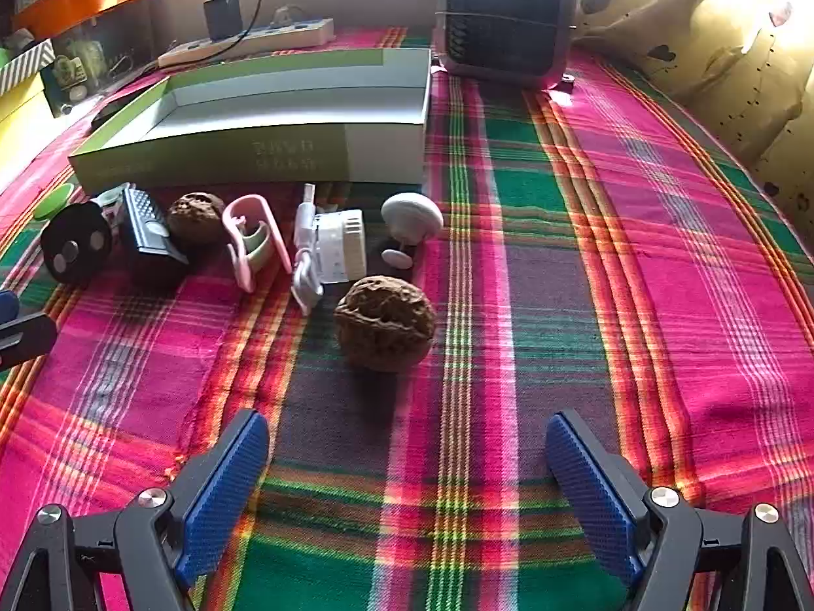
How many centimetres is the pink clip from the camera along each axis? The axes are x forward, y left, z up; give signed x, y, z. (16.9, 7.1, 4.3)
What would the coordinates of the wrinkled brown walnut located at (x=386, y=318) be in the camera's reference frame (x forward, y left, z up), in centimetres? (11.9, 0.5, -0.4)
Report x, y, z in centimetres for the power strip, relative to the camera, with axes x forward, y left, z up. (41.1, 12.8, 34.1)
